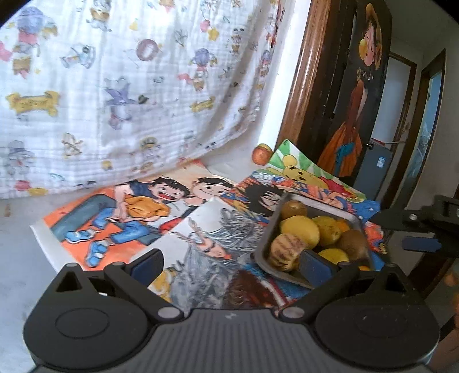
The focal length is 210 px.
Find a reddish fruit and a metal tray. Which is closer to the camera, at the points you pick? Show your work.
Reddish fruit: pixel (262, 153), depth ≈ 68.9 cm
Metal tray: pixel (321, 201), depth ≈ 49.8 cm
Depths: 49.8 < 68.9
Answer: metal tray
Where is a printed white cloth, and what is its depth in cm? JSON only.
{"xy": [115, 94], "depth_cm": 23.4}
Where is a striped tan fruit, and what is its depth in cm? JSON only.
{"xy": [284, 252], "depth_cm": 25.6}
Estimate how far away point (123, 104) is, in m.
0.253
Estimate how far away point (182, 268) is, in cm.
23.0
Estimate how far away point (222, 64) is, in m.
0.376
